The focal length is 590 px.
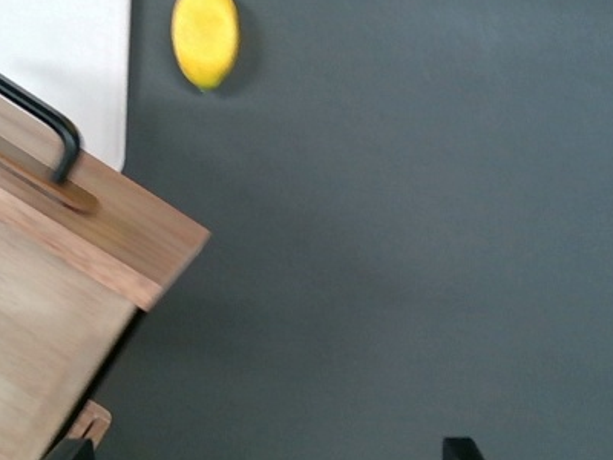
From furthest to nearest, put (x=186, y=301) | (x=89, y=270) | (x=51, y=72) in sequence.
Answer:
(x=186, y=301) > (x=51, y=72) > (x=89, y=270)

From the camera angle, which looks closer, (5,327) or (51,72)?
(5,327)

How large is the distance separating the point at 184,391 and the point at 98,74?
1.078 ft

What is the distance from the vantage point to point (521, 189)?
1.865 ft

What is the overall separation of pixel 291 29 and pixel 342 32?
0.05 meters

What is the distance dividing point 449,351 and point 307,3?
0.37m

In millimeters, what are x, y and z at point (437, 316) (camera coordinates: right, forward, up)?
(133, 598, -88)

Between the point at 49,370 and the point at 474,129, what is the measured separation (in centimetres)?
42.0

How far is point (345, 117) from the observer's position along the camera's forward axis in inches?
21.75

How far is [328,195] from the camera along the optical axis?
1.867ft

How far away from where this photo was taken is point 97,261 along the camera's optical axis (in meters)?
0.22

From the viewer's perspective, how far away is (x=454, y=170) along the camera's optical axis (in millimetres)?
564

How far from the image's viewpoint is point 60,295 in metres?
0.28

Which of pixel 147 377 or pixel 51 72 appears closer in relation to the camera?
pixel 51 72

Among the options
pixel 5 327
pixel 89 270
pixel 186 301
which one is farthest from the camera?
pixel 186 301

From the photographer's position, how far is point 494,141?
21.97 inches

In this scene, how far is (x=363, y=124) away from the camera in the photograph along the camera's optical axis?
554 millimetres

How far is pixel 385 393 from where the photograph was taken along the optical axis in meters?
0.62

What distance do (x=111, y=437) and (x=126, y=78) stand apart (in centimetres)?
37.8

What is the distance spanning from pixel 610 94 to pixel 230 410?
1.597 ft

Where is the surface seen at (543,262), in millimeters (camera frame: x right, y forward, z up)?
(234, 585, -33)

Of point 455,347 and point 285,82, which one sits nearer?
point 285,82

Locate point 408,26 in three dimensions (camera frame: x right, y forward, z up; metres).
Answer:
(0.091, 0.534, 0.182)
